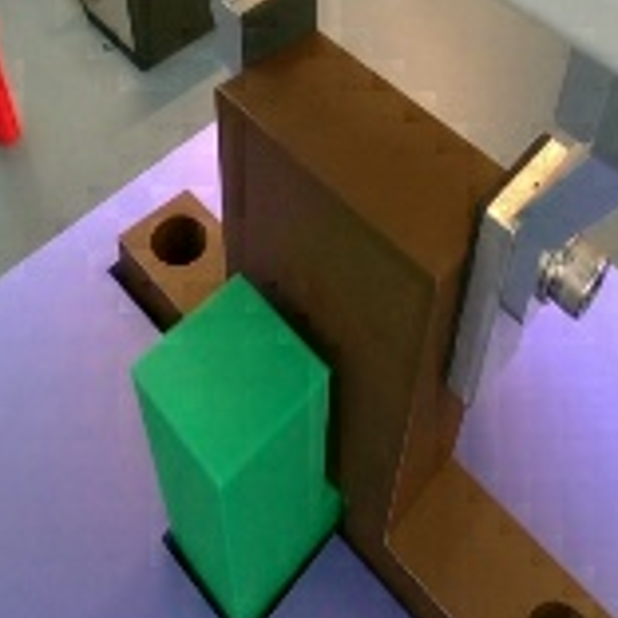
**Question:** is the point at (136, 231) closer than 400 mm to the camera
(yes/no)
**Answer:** Yes.

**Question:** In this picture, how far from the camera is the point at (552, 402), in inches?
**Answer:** 7.6 in.

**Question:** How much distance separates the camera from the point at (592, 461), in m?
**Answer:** 0.183 m.

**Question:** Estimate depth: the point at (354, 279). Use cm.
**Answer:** 12.6 cm.

